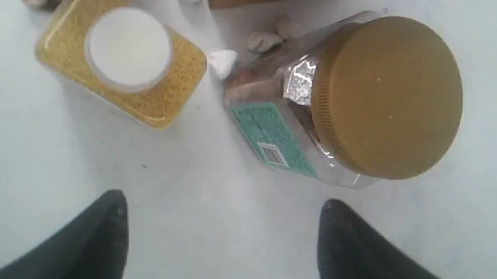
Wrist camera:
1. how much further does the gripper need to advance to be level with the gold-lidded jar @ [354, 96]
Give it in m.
0.111 m
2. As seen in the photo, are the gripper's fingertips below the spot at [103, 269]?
No
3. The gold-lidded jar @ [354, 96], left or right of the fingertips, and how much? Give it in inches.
Right 2.8 in
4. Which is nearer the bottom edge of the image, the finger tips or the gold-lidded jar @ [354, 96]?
The finger tips
